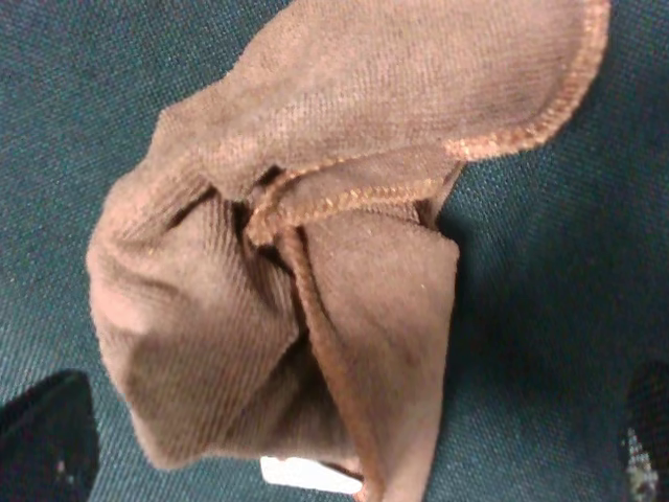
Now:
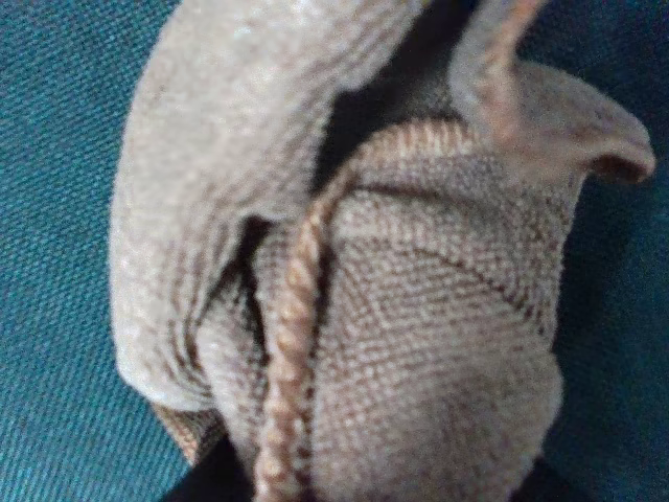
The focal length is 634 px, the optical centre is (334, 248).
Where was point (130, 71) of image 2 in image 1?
[180, 82]
